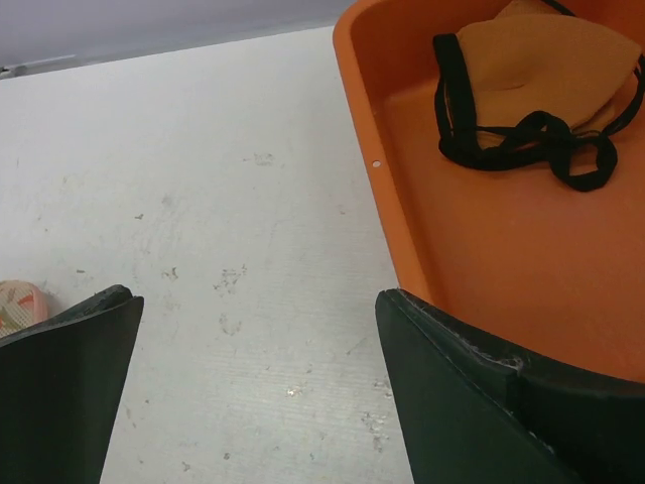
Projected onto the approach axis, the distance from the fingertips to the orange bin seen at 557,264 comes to 12.2 cm.
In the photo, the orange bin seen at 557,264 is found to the right of the gripper.
